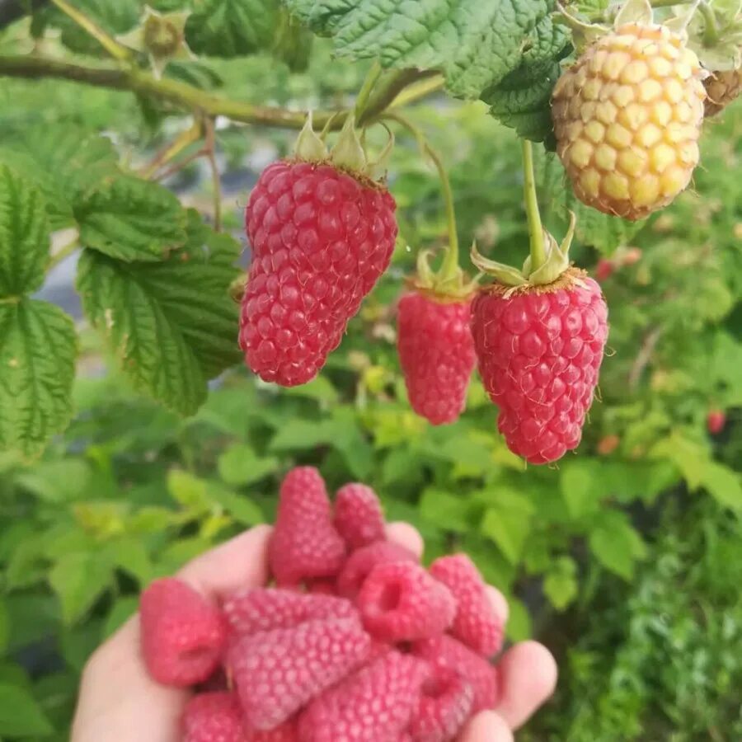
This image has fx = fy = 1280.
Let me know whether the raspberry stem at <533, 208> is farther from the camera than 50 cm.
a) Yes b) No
b)
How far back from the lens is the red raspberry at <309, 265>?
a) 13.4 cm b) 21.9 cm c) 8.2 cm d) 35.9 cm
b)
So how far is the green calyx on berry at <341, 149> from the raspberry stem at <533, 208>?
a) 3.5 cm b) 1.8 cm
a)
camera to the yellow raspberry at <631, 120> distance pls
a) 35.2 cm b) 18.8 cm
b)
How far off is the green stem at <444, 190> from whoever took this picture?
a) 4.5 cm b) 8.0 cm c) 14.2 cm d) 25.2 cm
d)
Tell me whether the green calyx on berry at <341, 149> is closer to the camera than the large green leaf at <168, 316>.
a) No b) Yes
b)
